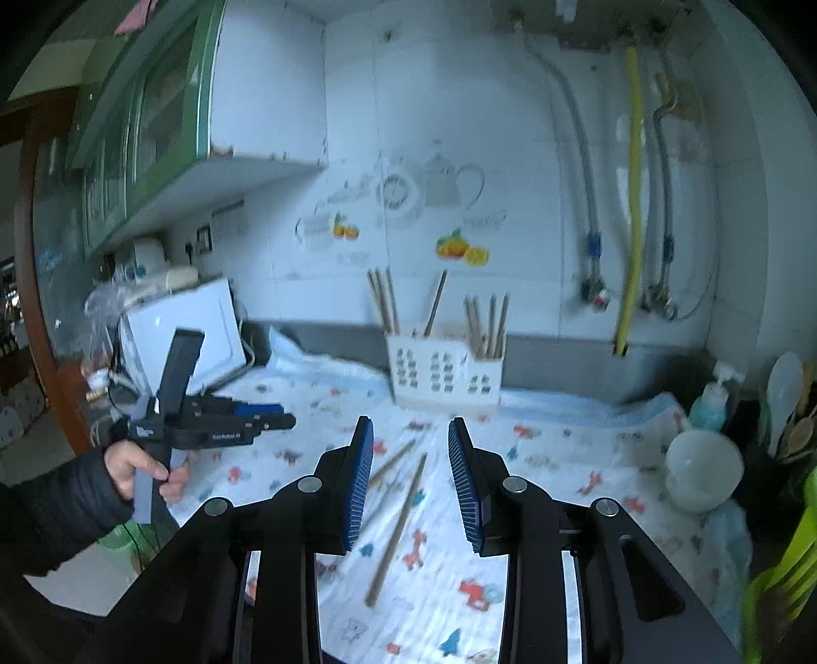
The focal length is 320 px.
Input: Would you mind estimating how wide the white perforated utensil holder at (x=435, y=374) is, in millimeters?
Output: Approx. 188 millimeters.
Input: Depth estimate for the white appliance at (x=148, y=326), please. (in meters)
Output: Approx. 0.509 meters.
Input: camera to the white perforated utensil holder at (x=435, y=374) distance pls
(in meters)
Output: Approx. 0.513 meters.
